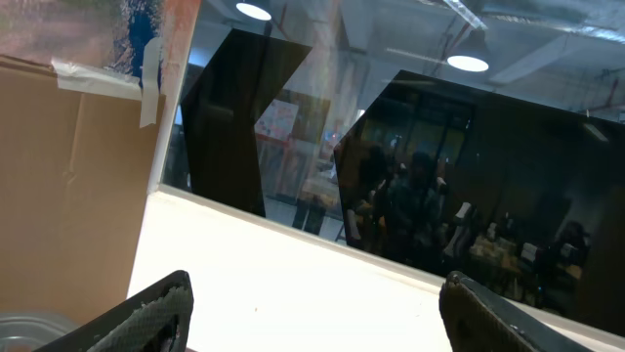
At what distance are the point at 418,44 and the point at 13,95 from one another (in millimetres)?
720

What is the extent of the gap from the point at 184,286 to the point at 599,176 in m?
0.846

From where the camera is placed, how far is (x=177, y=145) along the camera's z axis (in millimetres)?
806

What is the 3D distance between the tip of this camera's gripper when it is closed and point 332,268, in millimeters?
659

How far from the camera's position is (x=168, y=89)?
0.750m

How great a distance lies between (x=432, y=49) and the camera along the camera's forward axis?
27.02 inches

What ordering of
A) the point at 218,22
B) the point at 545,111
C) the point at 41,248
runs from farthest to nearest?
the point at 218,22, the point at 545,111, the point at 41,248

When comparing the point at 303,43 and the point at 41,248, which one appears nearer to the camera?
the point at 41,248

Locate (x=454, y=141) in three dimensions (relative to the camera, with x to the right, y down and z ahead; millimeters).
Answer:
(306, -78, 695)

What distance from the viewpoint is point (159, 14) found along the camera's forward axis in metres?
0.659

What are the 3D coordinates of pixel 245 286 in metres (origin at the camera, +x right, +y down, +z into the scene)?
(-0.169, 0.265, 0.769)

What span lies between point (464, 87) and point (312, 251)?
0.495 metres

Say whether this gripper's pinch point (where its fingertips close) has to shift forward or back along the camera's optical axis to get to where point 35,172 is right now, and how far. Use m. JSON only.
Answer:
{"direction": "forward", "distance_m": 0.410}

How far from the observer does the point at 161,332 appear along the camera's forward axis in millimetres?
80

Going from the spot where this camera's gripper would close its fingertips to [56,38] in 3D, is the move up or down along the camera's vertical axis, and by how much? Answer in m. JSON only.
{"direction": "up", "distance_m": 0.247}

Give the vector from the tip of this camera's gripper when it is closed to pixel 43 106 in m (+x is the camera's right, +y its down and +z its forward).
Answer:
(-0.422, -0.143, 0.392)

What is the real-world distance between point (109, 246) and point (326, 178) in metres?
0.517

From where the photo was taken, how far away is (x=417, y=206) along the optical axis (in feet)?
2.363

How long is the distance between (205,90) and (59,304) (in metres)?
0.548

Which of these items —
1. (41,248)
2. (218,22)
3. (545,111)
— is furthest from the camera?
(218,22)

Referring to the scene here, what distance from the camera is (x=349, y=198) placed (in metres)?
0.744

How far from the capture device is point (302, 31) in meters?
0.729

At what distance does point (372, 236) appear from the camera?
0.743 meters

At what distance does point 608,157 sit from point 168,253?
1017 millimetres

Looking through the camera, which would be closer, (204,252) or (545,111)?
(545,111)

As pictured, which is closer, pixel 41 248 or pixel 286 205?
pixel 41 248

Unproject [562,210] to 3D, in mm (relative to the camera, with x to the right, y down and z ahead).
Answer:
(528, 73, 672)
